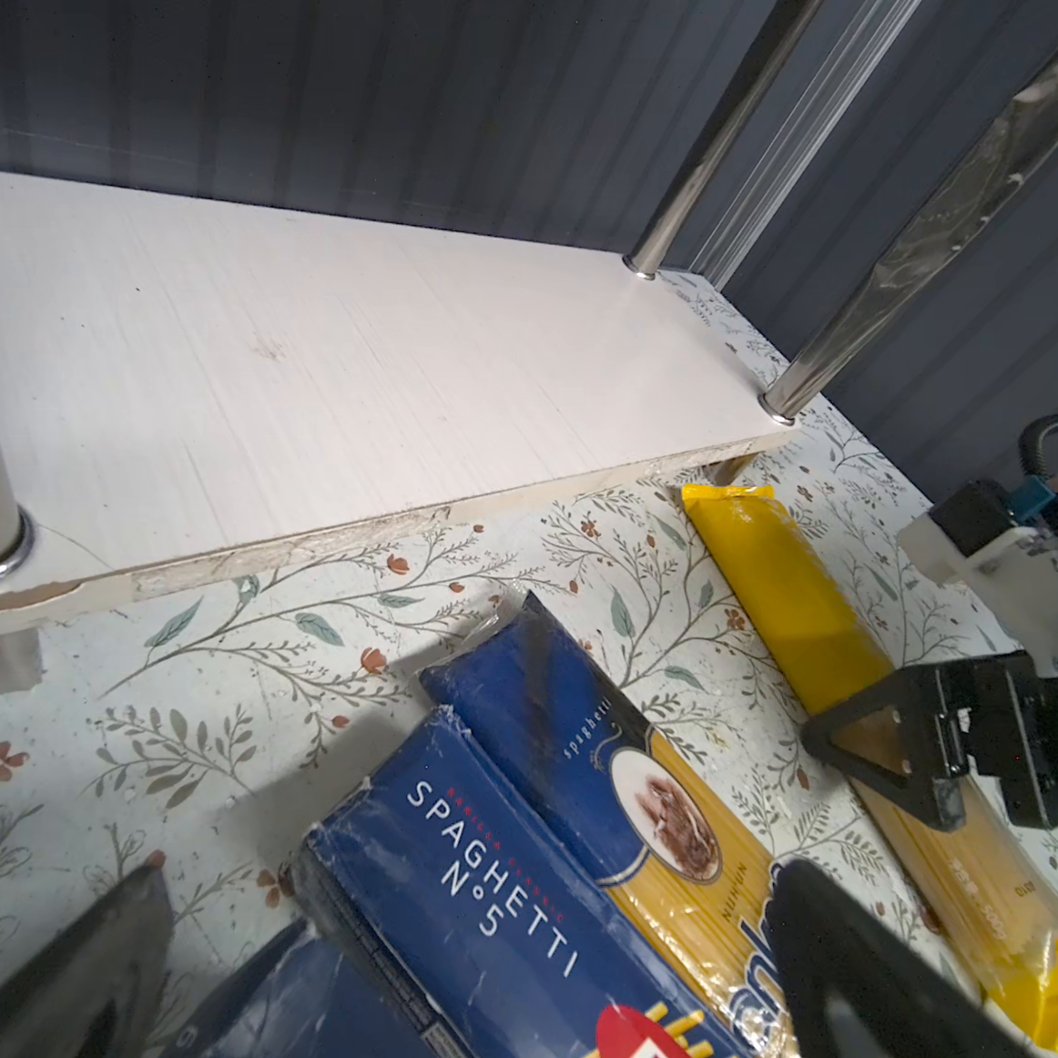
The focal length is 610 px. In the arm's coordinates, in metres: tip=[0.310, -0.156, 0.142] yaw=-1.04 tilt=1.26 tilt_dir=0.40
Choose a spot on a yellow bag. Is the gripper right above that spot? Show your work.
Yellow bag: pixel (1019, 939)
Where the gripper would land: (366, 988)
Offset right in the image ≈ 0.314 m
Offset up in the image ≈ 0.042 m
Image right, in the arm's axes = (cos(yaw), sin(yaw)) = (cos(-1.04), sin(-1.04)) = (0.506, -0.862)
Image up, in the arm's axes = (-sin(yaw), cos(yaw)) = (0.862, 0.506)
Move = offset right × image right + offset up × image up = 0.314 × (0.506, -0.862) + 0.042 × (0.862, 0.506) = (0.195, -0.249) m
New position = tip + move = (0.310, -0.156) + (0.195, -0.249) = (0.505, -0.405) m
Distance to move = √(0.195² + (-0.249)²) = 0.316 m
Lined up (within 0.02 m)? 0.316 ≥ 0.02, so no
